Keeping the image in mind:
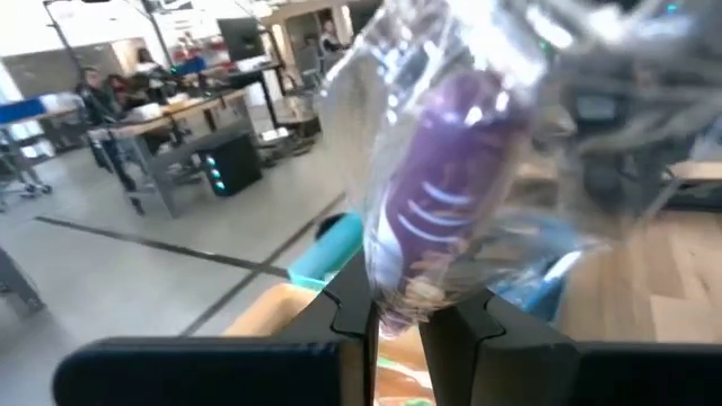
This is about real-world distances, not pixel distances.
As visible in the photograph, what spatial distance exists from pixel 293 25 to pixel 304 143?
84.48 inches

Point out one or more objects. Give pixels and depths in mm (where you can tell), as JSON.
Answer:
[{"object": "purple handle", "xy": [410, 297], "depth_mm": 72}, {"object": "toothbrush", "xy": [451, 182]}]

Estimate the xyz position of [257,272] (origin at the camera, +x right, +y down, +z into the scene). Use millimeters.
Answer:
(-640, 403, 2214)

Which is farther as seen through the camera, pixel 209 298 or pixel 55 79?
pixel 55 79

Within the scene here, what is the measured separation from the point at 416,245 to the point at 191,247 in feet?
9.71

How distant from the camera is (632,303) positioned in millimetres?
410

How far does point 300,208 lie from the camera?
2963mm

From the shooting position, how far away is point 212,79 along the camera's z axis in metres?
4.10

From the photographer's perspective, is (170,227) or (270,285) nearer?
(270,285)

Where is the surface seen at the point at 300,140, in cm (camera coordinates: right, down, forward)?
(-75.0, -78.5, 437.6)

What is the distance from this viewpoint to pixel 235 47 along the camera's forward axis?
12.604ft

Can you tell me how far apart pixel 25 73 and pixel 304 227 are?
12.830 feet

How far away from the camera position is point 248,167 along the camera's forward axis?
363.8cm

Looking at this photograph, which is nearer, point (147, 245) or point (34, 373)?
point (34, 373)

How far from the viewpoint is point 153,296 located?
86.59 inches

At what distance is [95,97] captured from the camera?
148.57 inches

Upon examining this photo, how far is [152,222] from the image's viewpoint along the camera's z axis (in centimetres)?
330.2

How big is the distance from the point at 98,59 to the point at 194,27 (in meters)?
1.11
